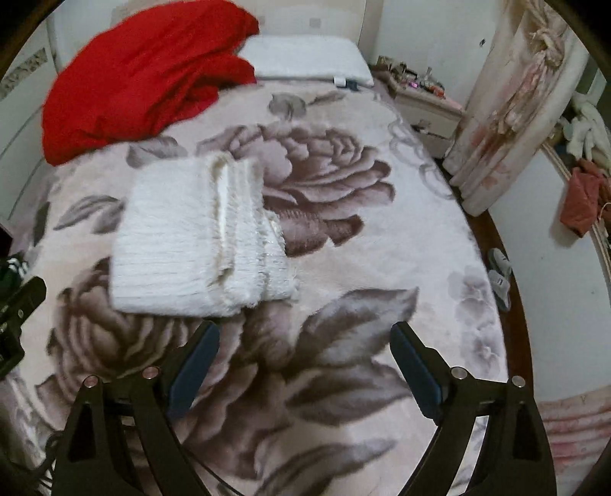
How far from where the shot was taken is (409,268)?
45.7cm

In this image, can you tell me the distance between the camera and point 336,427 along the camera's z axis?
30.3cm

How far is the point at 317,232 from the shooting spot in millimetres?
469

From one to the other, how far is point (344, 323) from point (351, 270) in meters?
0.10

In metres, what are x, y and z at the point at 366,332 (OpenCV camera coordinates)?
(0.107, 0.130, 0.382)

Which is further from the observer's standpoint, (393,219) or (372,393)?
(393,219)

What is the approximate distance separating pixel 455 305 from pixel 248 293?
42.8cm

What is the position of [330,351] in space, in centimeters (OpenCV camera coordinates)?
(4.3, 15.5, 36.1)

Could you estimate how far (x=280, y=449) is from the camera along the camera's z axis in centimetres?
27.6

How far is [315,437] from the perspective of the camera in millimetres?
292

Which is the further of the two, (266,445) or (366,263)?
(366,263)

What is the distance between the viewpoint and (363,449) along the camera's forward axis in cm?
28.6

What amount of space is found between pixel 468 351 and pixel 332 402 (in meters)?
0.32

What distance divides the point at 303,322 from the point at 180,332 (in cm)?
20.1

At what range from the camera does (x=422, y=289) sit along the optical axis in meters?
0.44

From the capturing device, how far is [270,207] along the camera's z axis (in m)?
0.48

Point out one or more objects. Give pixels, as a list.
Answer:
- nightstand [423,99]

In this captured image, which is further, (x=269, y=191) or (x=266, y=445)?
(x=269, y=191)
